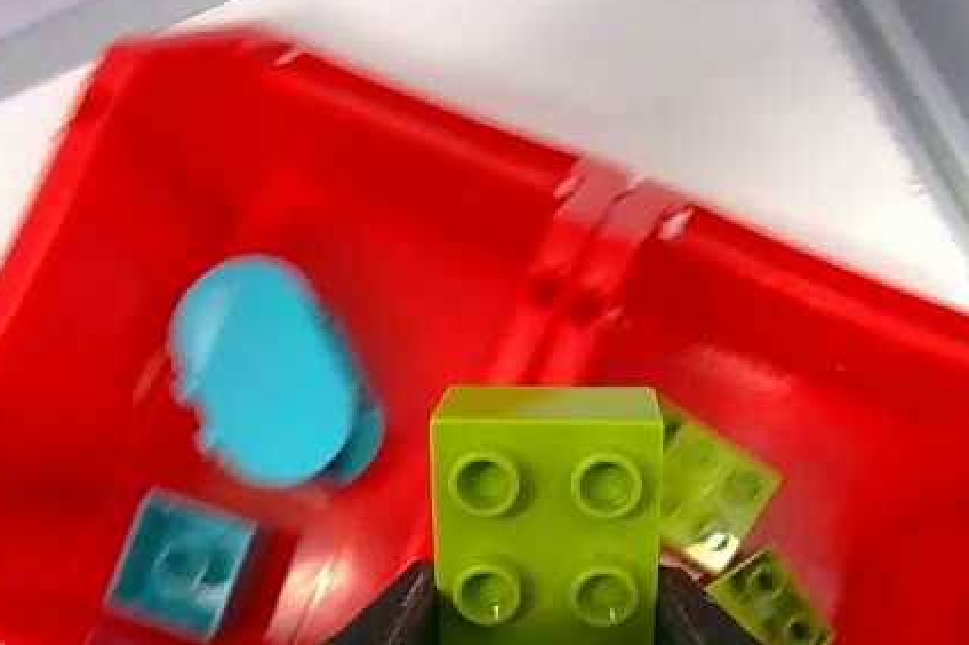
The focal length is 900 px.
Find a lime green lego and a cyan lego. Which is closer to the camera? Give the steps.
Lime green lego: at (545, 474), depth ~ 12.0 cm
Cyan lego: at (183, 570), depth ~ 24.2 cm
Compare the depths: 12.0 < 24.2
Answer: lime green lego
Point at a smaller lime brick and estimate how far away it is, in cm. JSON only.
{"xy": [718, 486], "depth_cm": 24.7}
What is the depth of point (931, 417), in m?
0.26
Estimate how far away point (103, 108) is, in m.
0.20
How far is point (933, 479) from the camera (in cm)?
25.2
